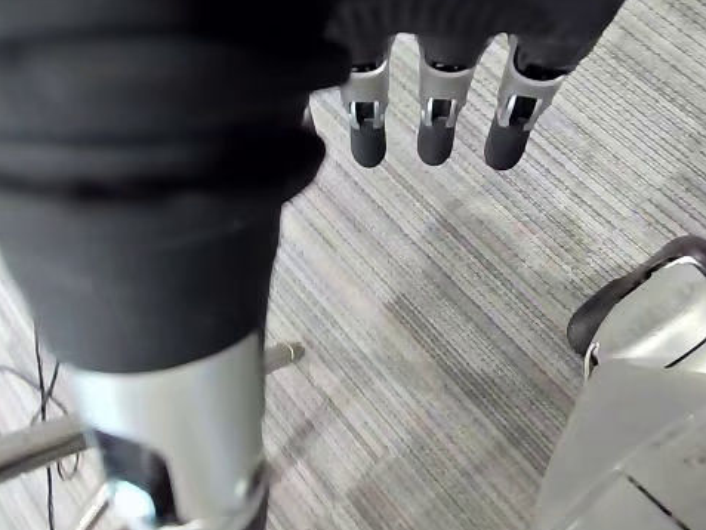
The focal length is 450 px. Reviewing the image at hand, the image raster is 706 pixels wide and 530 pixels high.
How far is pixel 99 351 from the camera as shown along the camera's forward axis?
0.083 m

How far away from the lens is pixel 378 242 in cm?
63.2

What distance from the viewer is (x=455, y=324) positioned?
1.949 feet

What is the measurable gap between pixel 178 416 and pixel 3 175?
0.206 ft

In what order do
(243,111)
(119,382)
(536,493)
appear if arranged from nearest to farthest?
(243,111), (119,382), (536,493)

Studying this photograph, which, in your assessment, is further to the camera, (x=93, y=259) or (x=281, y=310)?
(x=281, y=310)

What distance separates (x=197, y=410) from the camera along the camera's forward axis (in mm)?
101

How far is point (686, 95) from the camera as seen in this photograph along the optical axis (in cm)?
50.2

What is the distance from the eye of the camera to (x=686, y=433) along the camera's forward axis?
0.586 ft

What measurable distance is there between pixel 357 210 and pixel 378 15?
568 millimetres

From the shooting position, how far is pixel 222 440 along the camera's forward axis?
11.0cm

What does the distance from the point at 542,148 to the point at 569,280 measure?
0.168m

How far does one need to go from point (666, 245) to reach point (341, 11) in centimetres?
56.9

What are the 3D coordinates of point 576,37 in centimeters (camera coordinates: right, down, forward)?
(4.8, -4.9, 9.3)

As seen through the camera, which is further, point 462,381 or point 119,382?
point 462,381

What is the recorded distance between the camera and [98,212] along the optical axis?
55 millimetres

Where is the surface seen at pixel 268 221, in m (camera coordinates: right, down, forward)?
(-0.013, -0.007, 0.067)

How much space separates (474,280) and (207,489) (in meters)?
0.507

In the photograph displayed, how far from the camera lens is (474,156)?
58.5cm

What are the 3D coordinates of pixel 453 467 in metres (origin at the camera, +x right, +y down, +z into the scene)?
(0.133, 0.266, 0.598)

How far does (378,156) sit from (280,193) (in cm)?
13.3

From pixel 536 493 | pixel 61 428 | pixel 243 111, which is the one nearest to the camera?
pixel 243 111

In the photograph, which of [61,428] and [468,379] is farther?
[468,379]
